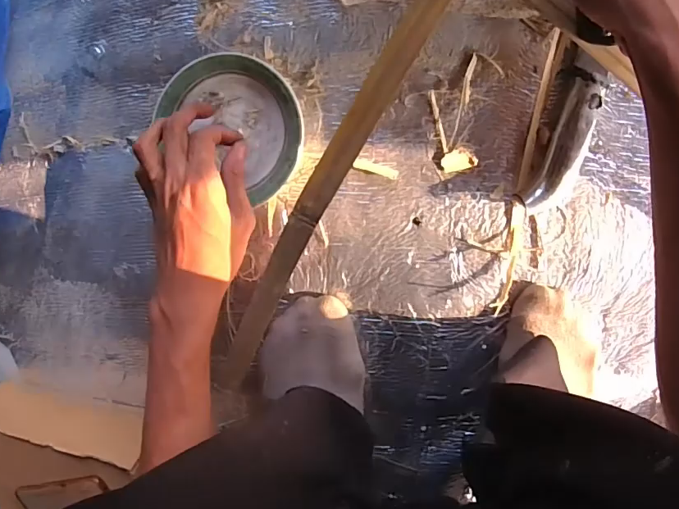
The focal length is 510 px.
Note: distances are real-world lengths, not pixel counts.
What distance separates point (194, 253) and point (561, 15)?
0.300m

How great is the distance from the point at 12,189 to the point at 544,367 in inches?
22.03

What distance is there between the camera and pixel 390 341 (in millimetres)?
447

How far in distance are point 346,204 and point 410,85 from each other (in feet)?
0.368

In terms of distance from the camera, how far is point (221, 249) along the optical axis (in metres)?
0.361

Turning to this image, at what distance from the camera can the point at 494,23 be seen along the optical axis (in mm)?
360

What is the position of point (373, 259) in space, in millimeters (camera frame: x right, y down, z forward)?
(29, 4, 428)

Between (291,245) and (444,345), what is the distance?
17.4 centimetres

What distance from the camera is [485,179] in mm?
399

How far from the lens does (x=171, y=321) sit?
357 mm

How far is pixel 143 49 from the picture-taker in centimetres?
40.5

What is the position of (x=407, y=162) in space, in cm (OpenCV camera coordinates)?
(5.4, -7.6, 40.4)

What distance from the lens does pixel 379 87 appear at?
31.3 cm

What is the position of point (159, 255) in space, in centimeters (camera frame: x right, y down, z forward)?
(-13.5, -0.1, 36.3)

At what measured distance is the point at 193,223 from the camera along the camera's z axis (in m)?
0.351

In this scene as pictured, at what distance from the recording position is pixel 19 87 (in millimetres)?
421

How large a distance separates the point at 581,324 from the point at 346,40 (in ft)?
1.031

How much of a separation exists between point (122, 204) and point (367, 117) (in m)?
0.262
